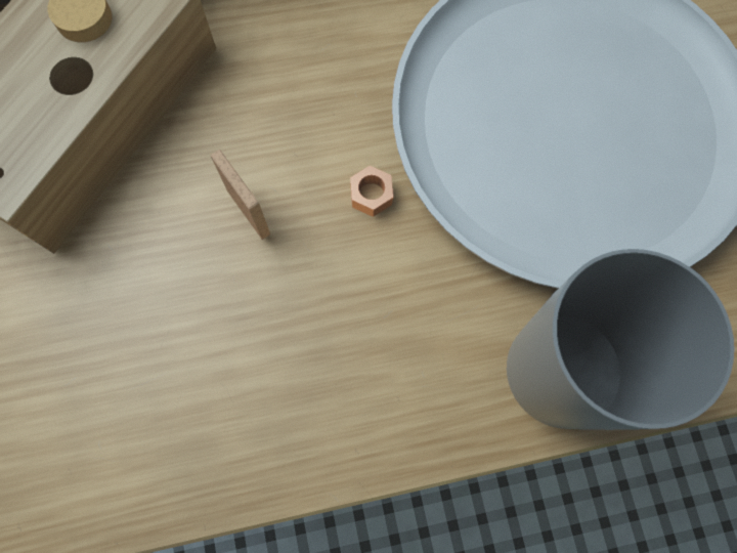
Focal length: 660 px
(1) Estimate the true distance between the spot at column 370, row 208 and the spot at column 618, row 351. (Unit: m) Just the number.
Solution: 0.172
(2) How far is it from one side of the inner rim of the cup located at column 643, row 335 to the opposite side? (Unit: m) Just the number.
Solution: 0.075
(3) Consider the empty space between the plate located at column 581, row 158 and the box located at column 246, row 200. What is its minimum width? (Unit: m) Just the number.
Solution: 0.091
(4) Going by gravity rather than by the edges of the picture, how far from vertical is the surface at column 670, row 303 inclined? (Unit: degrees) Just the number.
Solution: 2
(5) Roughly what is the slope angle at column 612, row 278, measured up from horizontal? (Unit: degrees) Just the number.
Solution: 88
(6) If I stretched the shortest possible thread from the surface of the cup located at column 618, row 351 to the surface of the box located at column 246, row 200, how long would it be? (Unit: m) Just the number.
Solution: 0.161
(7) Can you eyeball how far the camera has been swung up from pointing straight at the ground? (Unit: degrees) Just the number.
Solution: 16
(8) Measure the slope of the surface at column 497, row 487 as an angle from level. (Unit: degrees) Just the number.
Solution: 0
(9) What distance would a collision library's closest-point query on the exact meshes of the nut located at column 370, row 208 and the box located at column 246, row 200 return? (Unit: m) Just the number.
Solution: 0.054
